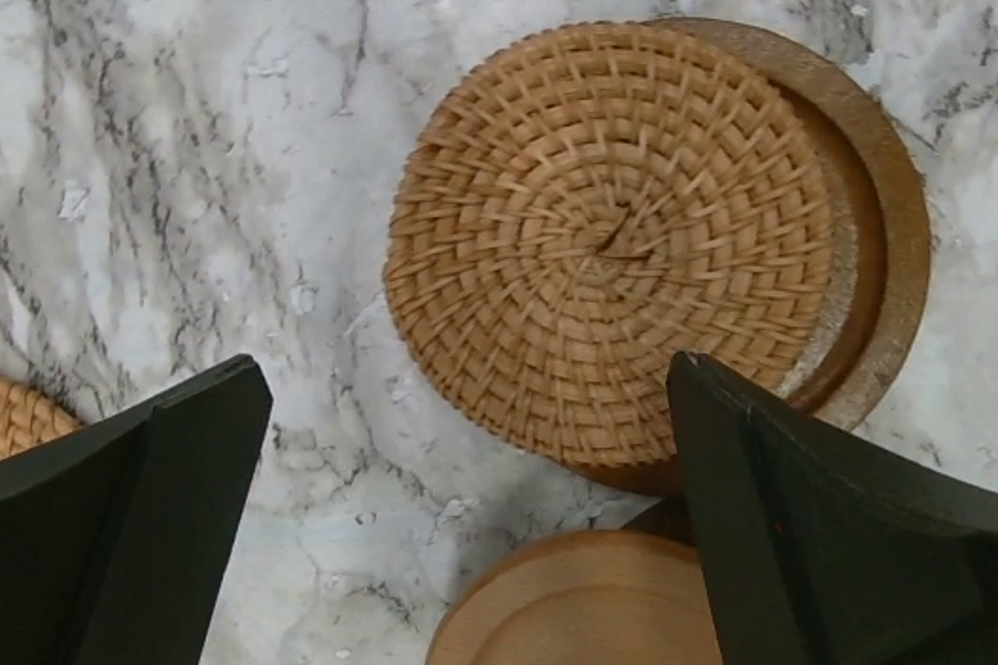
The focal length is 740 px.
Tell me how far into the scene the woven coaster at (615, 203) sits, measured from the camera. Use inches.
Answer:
~6.4 inches
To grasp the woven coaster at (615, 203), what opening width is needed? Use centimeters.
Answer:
~9.5 centimeters
